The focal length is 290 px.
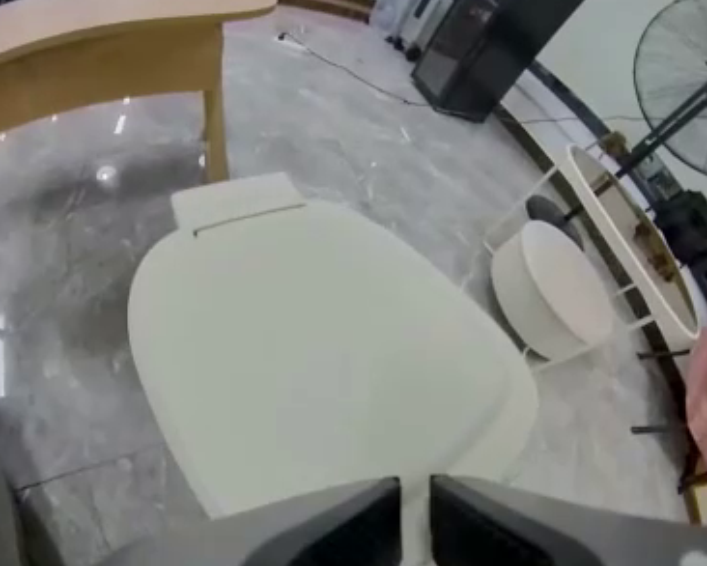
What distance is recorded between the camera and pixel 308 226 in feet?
0.745

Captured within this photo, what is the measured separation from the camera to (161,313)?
6.89 inches

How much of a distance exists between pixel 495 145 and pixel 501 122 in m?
0.537

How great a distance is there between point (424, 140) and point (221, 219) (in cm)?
128.2

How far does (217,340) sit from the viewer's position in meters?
0.144

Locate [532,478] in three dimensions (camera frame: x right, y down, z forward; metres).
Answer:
(0.461, 0.507, 0.558)

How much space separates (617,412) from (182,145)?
1.807m

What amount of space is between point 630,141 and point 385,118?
1607 mm

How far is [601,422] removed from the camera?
733 mm

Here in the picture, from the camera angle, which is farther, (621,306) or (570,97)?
(570,97)

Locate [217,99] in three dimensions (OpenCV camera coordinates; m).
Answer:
(-0.261, -0.347, 0.509)

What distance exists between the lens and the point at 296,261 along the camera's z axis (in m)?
0.168

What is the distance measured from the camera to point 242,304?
0.154m

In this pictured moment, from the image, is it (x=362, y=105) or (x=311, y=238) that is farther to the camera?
(x=362, y=105)

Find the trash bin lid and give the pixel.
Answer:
(325, 360)

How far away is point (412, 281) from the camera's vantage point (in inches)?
6.66

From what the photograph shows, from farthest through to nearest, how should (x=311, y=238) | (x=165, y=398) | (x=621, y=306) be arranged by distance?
(x=621, y=306) > (x=311, y=238) > (x=165, y=398)

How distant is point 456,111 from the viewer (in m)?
1.560
